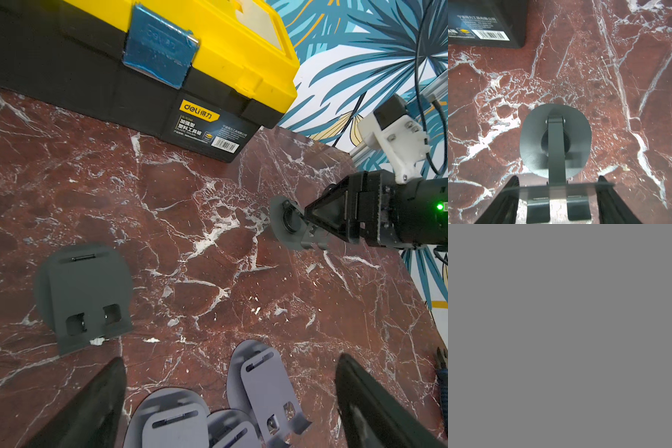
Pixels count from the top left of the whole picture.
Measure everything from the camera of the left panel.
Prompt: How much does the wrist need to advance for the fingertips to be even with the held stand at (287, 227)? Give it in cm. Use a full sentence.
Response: The along-axis distance from the fingertips to the held stand at (287, 227) works out to 26.7 centimetres.

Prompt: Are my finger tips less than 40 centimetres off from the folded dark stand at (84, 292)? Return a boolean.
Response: True

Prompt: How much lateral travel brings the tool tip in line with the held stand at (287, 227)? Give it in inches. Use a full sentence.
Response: Taken left-right from the claw, the held stand at (287, 227) is located 3.3 inches right.

